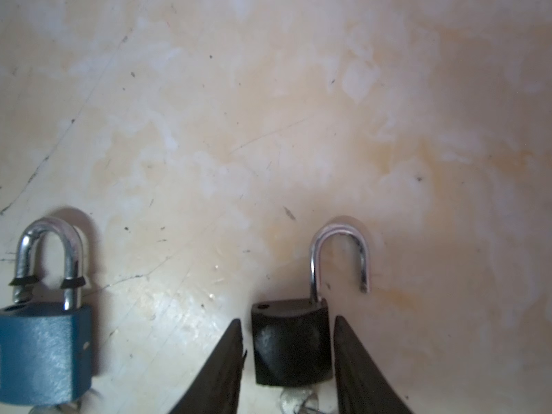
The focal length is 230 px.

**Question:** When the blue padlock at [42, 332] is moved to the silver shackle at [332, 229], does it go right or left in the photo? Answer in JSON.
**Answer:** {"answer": "right"}

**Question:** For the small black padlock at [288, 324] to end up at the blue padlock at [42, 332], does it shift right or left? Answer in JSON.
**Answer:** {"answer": "left"}

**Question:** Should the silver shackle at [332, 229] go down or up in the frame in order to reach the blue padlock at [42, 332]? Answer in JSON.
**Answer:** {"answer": "down"}

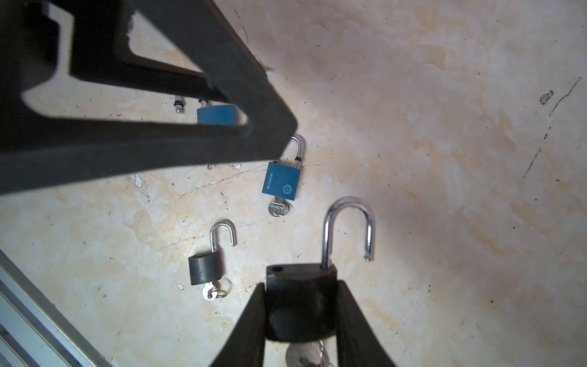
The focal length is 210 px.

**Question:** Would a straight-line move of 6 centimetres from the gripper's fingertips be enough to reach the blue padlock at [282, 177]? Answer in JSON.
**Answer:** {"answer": false}

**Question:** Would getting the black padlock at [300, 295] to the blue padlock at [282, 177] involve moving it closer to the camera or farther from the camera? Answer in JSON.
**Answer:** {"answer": "farther"}

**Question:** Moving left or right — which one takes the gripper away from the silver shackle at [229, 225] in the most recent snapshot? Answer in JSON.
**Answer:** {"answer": "right"}

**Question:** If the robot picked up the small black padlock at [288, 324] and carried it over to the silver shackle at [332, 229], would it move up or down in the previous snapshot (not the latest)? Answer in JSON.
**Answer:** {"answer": "up"}

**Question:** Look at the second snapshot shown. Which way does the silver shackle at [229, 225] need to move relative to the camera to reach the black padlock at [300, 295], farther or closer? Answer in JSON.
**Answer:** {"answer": "closer"}

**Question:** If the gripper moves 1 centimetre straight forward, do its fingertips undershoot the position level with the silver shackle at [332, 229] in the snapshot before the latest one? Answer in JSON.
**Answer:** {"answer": true}

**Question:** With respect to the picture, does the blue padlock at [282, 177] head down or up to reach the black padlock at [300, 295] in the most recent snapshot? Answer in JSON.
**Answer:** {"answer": "down"}

